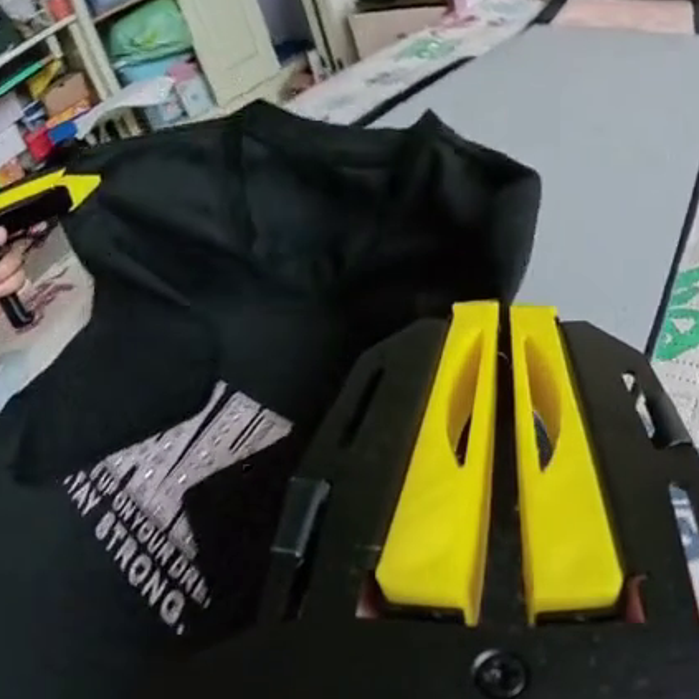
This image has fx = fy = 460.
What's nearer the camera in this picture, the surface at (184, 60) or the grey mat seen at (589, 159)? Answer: The grey mat seen at (589, 159) is nearer the lens.
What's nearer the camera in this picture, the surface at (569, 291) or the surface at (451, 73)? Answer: The surface at (569, 291) is nearer the lens.
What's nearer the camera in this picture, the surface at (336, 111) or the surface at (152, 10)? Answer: The surface at (336, 111) is nearer the lens.
